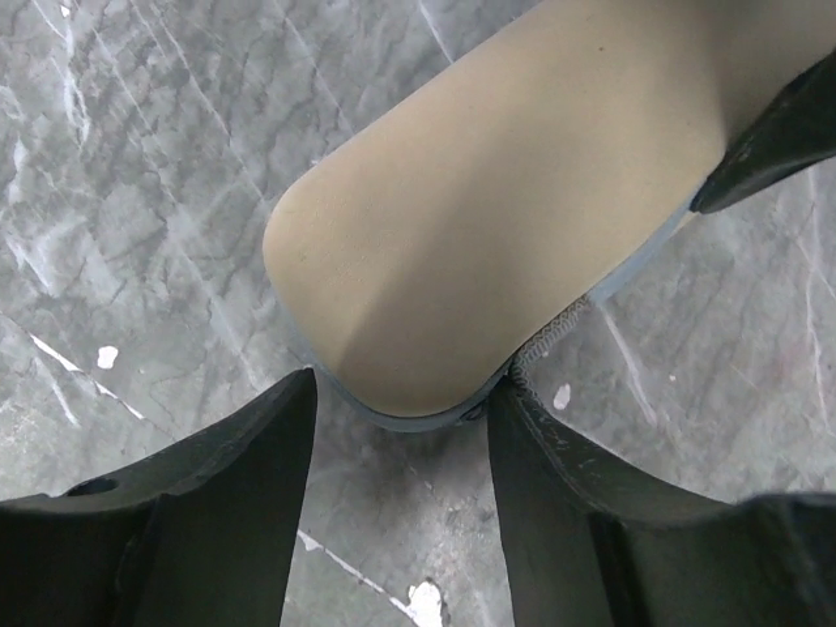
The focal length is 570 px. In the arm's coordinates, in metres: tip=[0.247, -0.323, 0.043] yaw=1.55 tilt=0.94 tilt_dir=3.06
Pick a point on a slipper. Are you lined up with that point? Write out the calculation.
Slipper: pixel (498, 224)
Spot straight below the gripper: (400, 383)
Gap right in the image: about 0.019 m
Gap up in the image: about 0.036 m
Image right, in the arm's axes = (cos(yaw), sin(yaw)) = (cos(1.55), sin(1.55)) = (0.021, 1.000)
Image up, in the arm's axes = (-sin(yaw), cos(yaw)) = (-1.000, 0.021)
Move = gap right * image right + gap up * image up = 0.019 * (0.021, 1.000) + 0.036 * (-1.000, 0.021) = (-0.036, 0.020) m
New position = tip + move = (0.247, -0.323) + (-0.036, 0.020) = (0.211, -0.303) m
Distance to move = sqrt((-0.036)^2 + 0.020^2) = 0.041 m
Lined up (within 0.02 m)? 0.041 >= 0.02, so no
